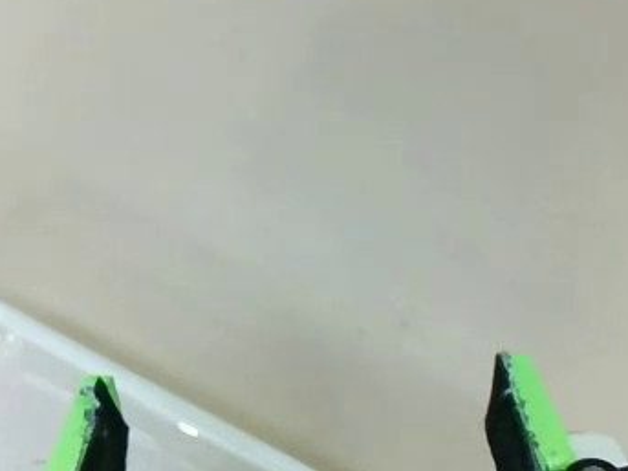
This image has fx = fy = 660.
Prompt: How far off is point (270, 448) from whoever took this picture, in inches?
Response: 15 inches

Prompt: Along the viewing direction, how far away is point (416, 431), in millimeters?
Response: 389 millimeters

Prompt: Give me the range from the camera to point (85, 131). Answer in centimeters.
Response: 39 centimeters

